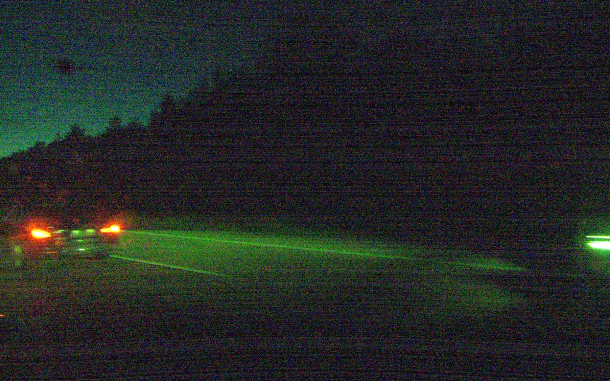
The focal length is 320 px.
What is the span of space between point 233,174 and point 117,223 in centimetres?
1976

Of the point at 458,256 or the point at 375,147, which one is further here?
the point at 375,147

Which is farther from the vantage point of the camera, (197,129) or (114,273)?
(197,129)

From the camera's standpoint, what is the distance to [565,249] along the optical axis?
9082 millimetres

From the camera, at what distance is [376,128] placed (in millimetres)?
23034

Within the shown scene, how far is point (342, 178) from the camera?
1912 centimetres

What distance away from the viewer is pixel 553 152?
1506cm

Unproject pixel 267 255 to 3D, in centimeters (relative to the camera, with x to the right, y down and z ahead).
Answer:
(-105, 171, 888)

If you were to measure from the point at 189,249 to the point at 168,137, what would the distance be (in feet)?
150

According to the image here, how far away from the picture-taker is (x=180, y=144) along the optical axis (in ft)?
161

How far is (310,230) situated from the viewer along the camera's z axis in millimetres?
14956

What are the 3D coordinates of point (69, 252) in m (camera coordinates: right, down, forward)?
(-4.23, 1.08, 5.83)

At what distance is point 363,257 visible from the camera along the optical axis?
8.35 m

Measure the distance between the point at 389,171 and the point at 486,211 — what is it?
5994mm

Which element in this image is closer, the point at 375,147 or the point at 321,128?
the point at 375,147

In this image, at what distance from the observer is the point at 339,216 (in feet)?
50.7

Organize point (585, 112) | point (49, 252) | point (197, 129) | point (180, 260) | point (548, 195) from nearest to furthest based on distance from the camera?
point (49, 252) < point (180, 260) < point (548, 195) < point (585, 112) < point (197, 129)

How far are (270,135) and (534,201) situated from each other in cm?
2855

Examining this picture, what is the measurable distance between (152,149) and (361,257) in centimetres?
3894

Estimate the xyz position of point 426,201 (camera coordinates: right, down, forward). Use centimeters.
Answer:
(565, 51, 1486)

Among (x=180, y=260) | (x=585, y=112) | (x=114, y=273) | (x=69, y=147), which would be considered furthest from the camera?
(x=69, y=147)

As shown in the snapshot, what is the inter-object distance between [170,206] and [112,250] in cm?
2071

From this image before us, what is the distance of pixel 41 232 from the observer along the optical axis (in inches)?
250
